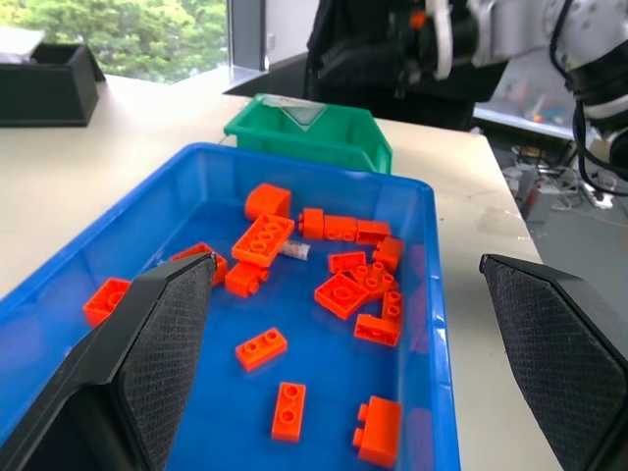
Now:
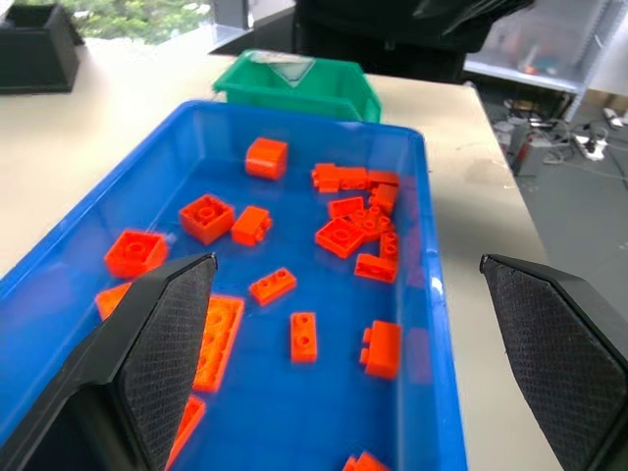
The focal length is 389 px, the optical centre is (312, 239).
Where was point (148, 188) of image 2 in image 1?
[141, 233]
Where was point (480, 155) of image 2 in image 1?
[492, 204]
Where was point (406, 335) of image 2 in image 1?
[407, 415]
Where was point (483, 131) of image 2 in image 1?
[495, 181]
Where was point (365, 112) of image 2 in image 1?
[376, 159]
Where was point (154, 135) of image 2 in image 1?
[152, 179]
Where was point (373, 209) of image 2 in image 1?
[376, 265]
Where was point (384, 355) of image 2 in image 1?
[380, 440]
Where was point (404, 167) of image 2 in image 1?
[411, 221]
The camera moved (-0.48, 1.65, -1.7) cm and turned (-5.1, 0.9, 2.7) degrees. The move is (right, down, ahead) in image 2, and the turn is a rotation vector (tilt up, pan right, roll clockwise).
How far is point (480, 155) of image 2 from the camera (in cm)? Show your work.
In image 1: (492, 204)
Lens distortion: small
Corrected for the turn = (492, 204) rotated by (5.1, -0.9, -2.7) degrees = (484, 161)
Shift in y = 161 - 155 = 6 px, too small to triangulate
Estimated depth ≈ 47.7 cm
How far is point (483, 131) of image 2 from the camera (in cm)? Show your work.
In image 1: (495, 181)
Lens distortion: small
Corrected for the turn = (495, 181) rotated by (5.1, -0.9, -2.7) degrees = (487, 137)
Shift in y = 137 - 131 = 6 px, too small to triangulate
Estimated depth ≈ 53.3 cm
